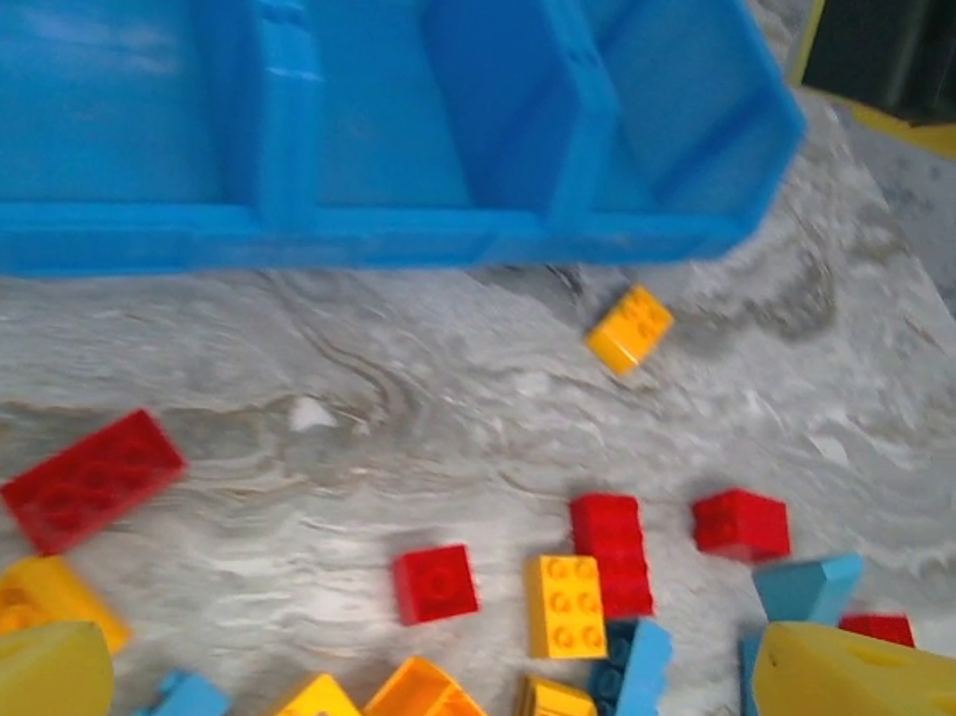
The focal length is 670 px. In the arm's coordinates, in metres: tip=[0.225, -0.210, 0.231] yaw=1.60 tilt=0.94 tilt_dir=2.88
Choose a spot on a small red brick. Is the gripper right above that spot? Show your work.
Small red brick: pixel (436, 582)
Going straight down, the gripper lands at: (239, 701)
Gap right in the image ≈ 0.079 m
Gap up in the image ≈ 0.051 m
Image right, in the arm's axes = (cos(yaw), sin(yaw)) = (cos(1.60), sin(1.60)) = (-0.029, 1.000)
Image up, in the arm's axes = (-sin(yaw), cos(yaw)) = (-1.000, -0.029)
Move = gap right × image right + gap up × image up = 0.079 × (-0.029, 1.000) + 0.051 × (-1.000, -0.029) = (-0.053, 0.078) m
Goal = tip + move = (0.225, -0.210) + (-0.053, 0.078) = (0.172, -0.132) m
Distance to move = √((-0.053)² + 0.078²) = 0.094 m
Lined up (within 0.02 m)? 0.094 ≥ 0.02, so no
